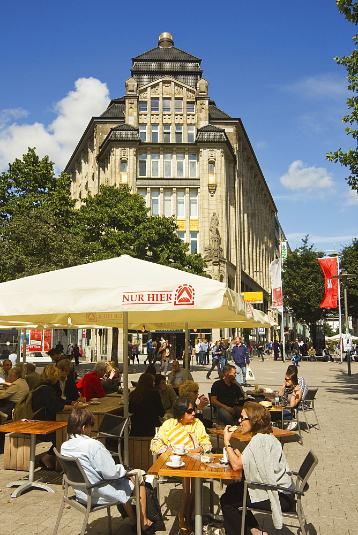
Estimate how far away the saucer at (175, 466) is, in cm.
478.9
